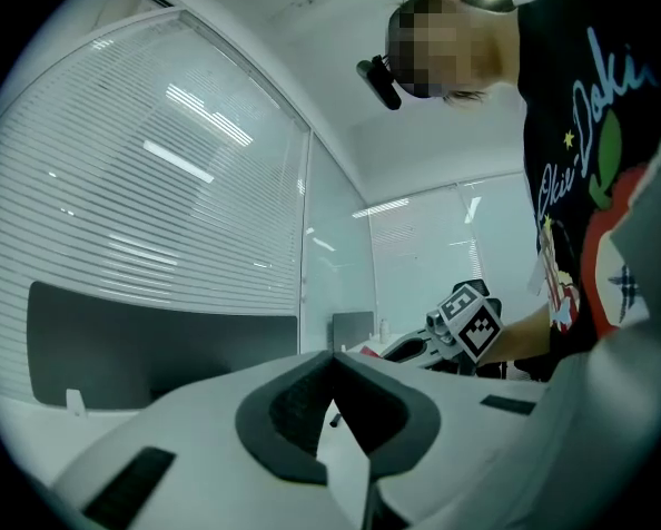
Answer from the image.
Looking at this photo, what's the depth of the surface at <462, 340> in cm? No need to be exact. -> 16 centimeters
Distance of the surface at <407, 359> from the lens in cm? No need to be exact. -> 21 centimeters
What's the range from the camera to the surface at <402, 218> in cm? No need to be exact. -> 187 centimeters
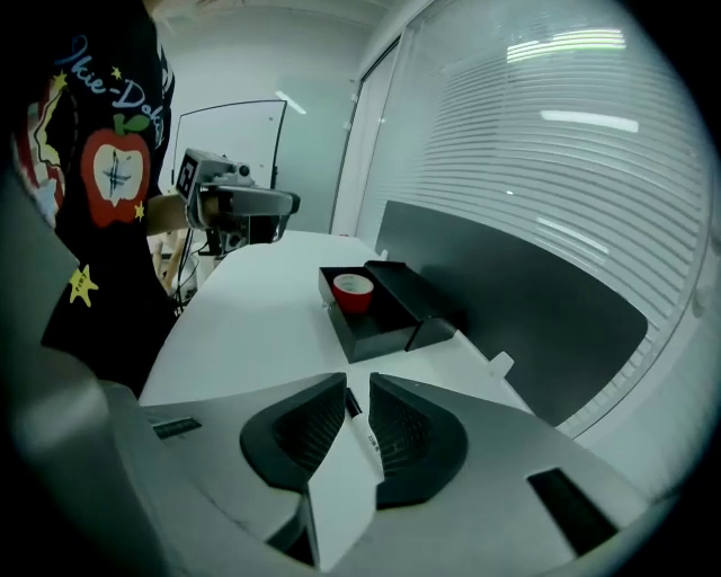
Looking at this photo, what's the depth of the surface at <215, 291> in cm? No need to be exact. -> 32 centimeters
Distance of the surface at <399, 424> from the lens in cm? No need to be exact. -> 7 centimeters
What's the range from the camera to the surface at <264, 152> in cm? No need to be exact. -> 103 centimeters
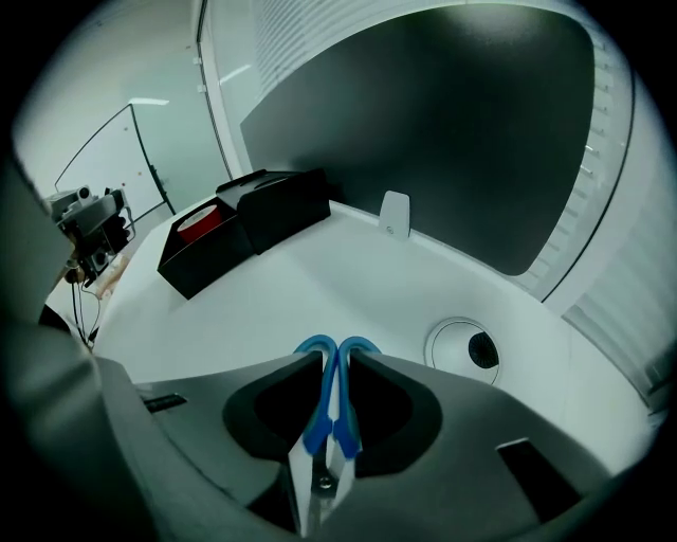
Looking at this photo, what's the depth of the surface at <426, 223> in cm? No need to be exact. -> 17 centimeters
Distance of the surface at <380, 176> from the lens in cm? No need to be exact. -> 18 centimeters
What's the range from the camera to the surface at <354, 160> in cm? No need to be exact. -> 19 centimeters
